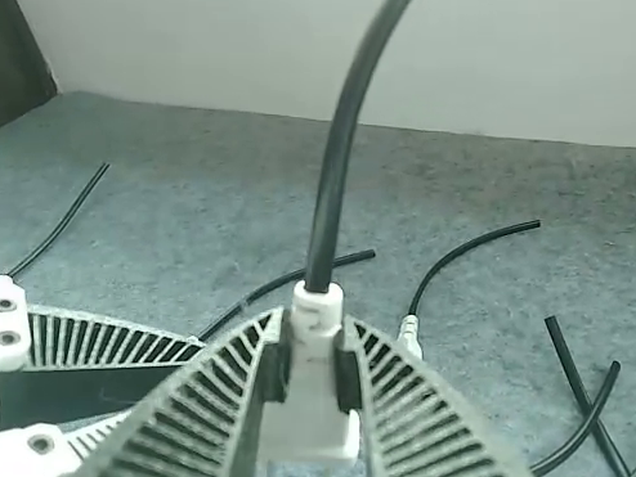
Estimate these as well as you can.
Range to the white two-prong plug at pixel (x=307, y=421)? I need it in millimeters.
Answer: 121mm
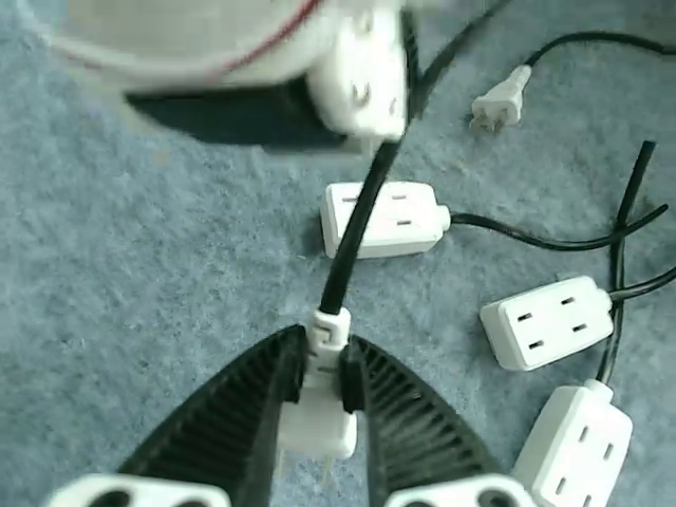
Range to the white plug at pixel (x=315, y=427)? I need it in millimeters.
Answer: 117mm
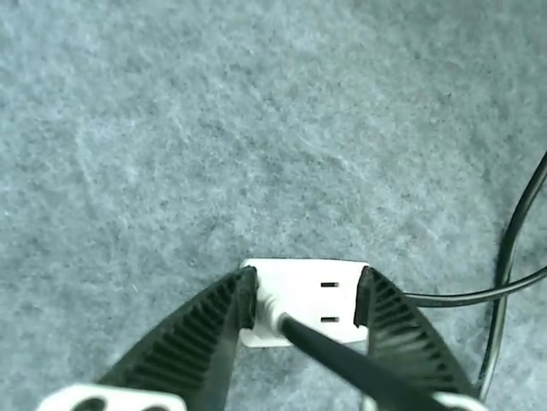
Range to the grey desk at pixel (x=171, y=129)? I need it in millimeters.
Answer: 152mm
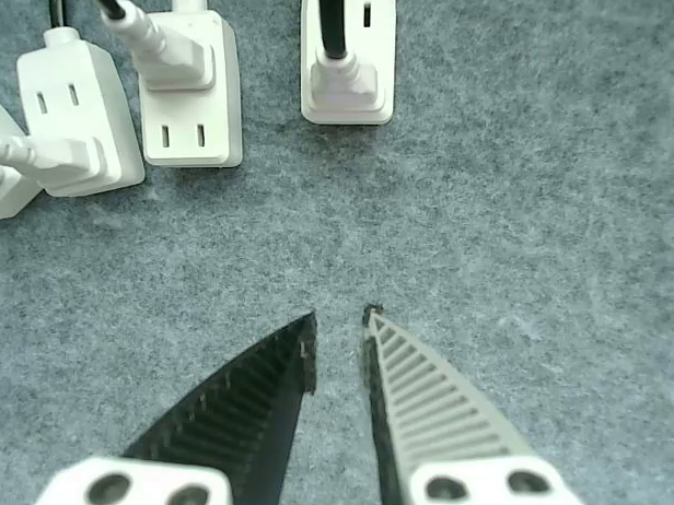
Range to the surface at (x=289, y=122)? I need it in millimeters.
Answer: 177mm
